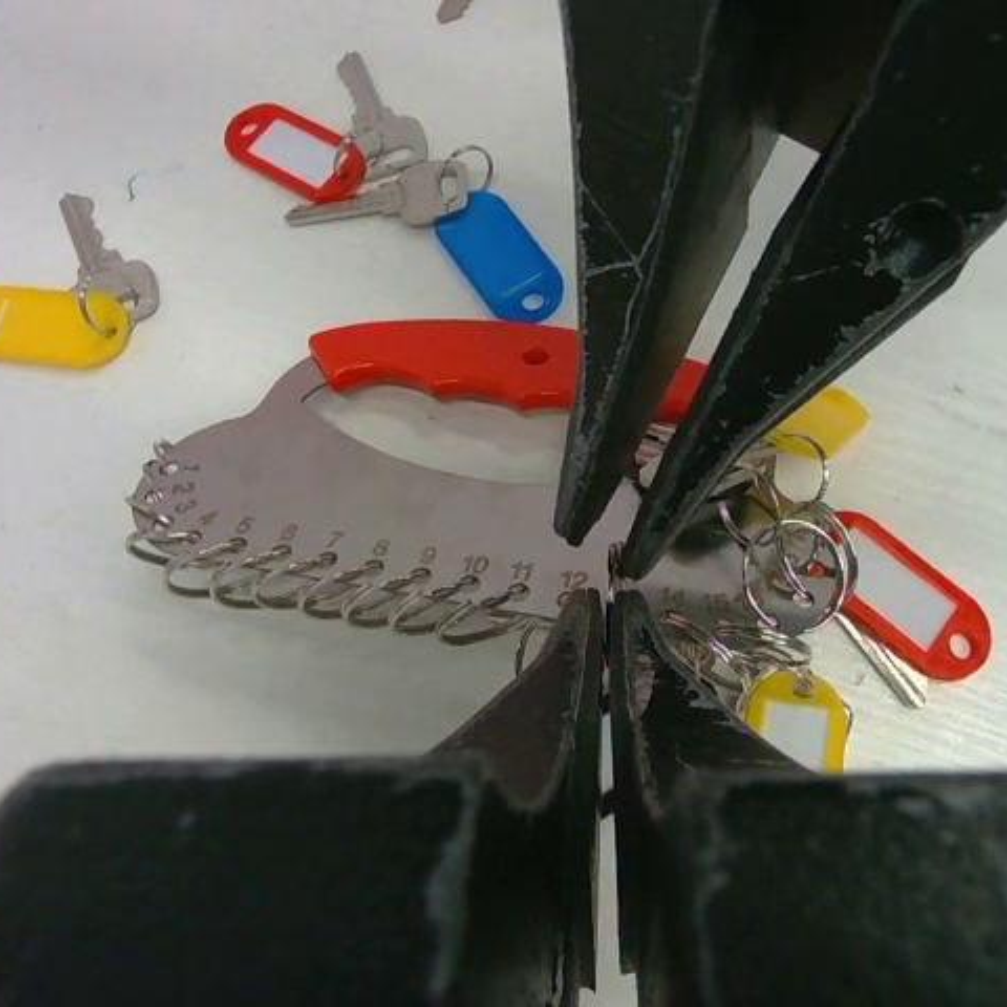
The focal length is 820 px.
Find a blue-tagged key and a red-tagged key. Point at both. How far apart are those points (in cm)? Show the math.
Blue-tagged key: pixel (508, 267), depth: about 22.4 cm
Red-tagged key: pixel (275, 141), depth: about 24.3 cm
Offset in the image plane: about 8.5 cm
Depth offset = 24.3 - 22.4 = 1.9 cm
Straight-line distance = sqrt(offset in the image plane^2 + depth offset^2) = sqrt(8.5^2 + 1.9^2) = 8.7 cm
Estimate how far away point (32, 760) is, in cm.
17.9
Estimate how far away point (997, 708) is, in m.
0.182
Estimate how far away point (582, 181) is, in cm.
9.6
